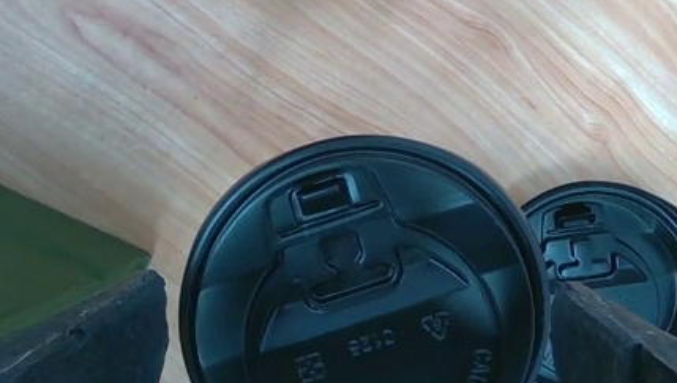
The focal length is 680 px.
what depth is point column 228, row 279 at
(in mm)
148
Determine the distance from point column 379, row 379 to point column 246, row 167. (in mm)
140
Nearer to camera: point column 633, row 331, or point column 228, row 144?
point column 633, row 331
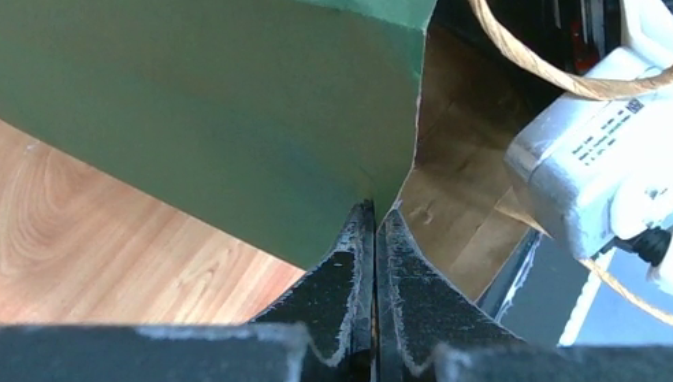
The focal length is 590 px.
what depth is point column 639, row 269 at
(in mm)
453
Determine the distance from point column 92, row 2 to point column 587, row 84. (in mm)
116
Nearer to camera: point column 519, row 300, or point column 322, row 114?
point column 322, row 114
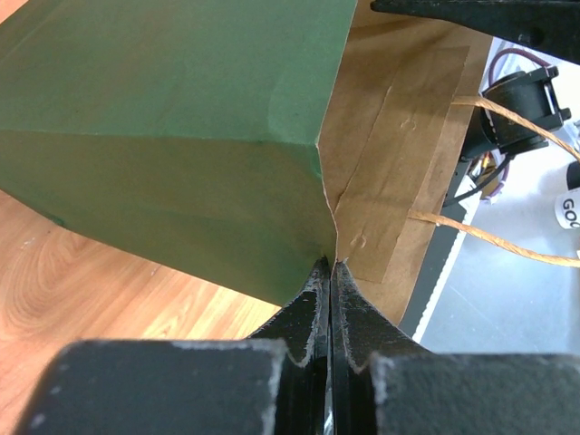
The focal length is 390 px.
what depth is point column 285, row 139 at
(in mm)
101
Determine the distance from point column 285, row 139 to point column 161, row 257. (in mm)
137
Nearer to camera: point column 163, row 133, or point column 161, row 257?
point column 163, row 133
